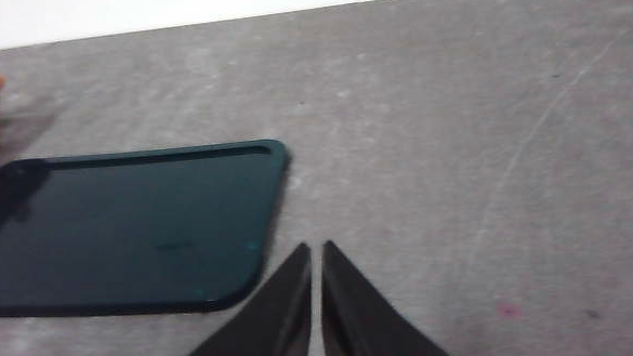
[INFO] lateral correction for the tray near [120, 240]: 5 inches left
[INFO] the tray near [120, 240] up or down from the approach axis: down
